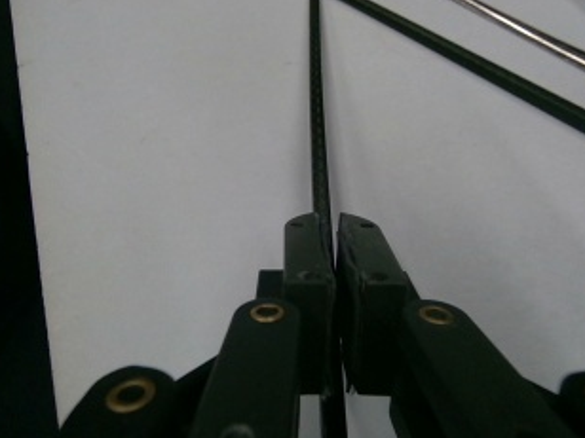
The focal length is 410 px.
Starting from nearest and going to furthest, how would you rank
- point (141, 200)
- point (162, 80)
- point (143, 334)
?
1. point (143, 334)
2. point (141, 200)
3. point (162, 80)

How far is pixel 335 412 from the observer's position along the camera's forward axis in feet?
0.262

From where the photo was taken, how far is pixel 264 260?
5.06 inches

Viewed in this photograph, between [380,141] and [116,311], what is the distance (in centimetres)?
10.4

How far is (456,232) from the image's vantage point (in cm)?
13.0

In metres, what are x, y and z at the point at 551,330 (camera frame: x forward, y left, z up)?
(0.115, -0.072, -0.031)

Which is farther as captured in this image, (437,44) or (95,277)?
(437,44)

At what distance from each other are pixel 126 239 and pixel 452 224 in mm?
105

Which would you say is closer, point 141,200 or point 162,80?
point 141,200

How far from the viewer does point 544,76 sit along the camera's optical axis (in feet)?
0.514

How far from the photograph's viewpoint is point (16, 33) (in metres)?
0.184

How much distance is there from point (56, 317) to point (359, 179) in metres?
0.106

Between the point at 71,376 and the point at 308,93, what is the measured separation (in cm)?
12.4

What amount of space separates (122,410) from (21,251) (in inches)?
8.32

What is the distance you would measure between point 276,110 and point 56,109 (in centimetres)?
8.9

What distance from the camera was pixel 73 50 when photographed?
0.580 ft

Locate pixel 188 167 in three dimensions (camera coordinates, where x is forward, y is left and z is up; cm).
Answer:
(14.6, 3.7, 1.8)

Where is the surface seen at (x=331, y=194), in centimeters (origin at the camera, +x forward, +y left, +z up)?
(13.8, -1.3, 0.8)

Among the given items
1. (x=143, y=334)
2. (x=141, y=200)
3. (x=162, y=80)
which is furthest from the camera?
(x=162, y=80)

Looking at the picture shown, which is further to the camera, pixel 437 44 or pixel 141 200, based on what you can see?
pixel 437 44

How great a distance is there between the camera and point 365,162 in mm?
143

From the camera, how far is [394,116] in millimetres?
151

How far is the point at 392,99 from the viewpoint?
6.11 inches
